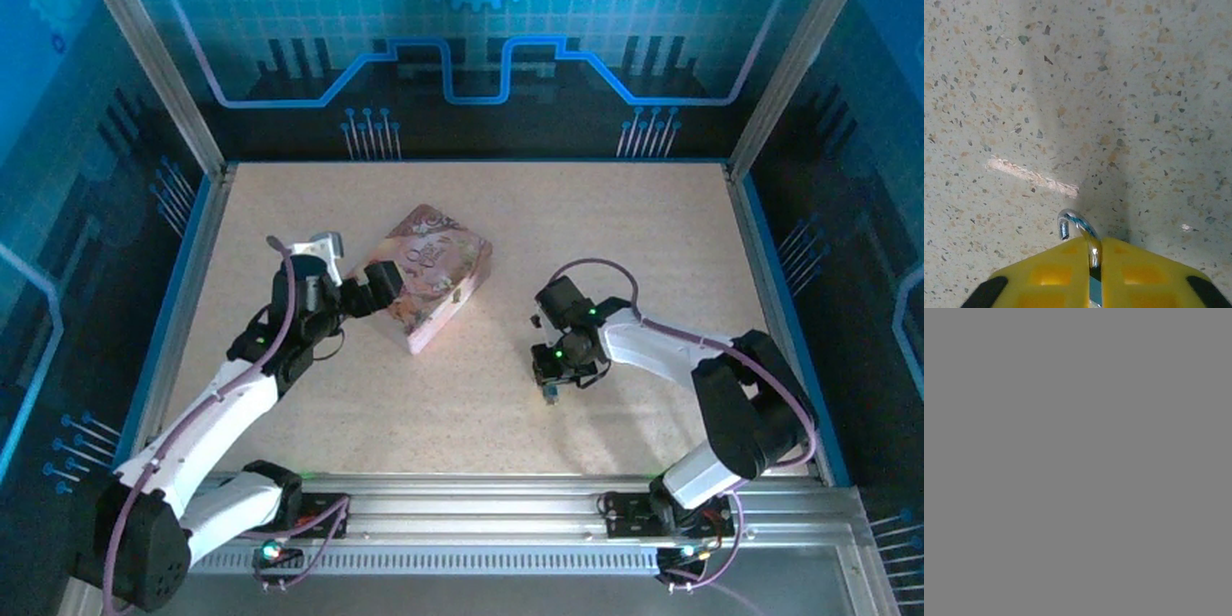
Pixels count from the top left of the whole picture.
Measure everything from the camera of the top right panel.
the spot at column 1179, row 75 z distance from camera: 3 inches
the spot at column 1038, row 166 camera depth: 4 inches
the padlock seen at column 1079, row 226 distance from viewpoint: 4 inches
sensor-to-spot at column 1111, row 261 distance: 3 inches
distance between the spot at column 1044, row 135 and the spot at column 1111, row 261: 2 inches
